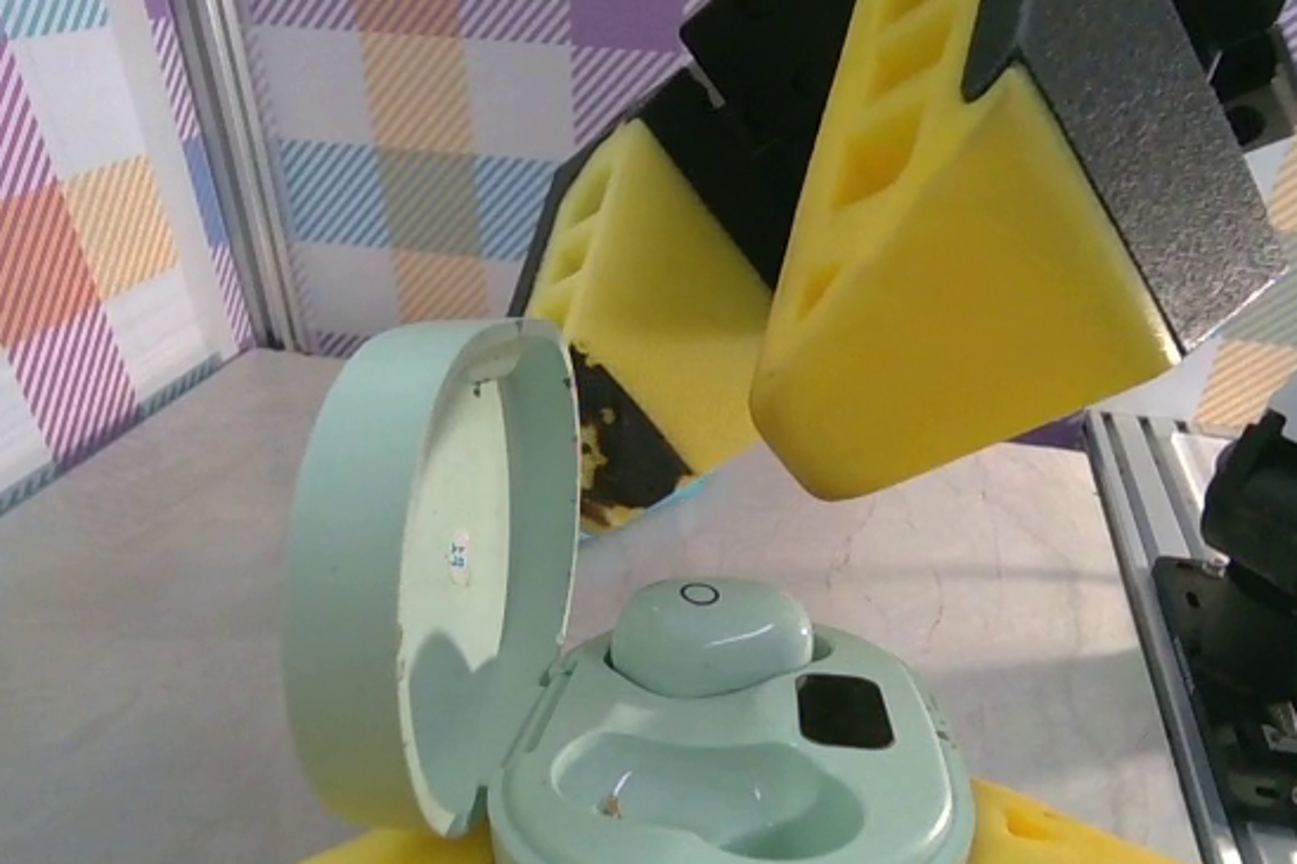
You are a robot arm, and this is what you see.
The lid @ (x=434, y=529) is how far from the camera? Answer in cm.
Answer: 8.6 cm
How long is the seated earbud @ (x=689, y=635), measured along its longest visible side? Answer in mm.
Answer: 21 mm
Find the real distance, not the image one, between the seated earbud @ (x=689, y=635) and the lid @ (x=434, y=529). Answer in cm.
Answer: 2.8 cm
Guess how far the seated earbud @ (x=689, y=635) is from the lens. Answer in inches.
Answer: 3.8 in
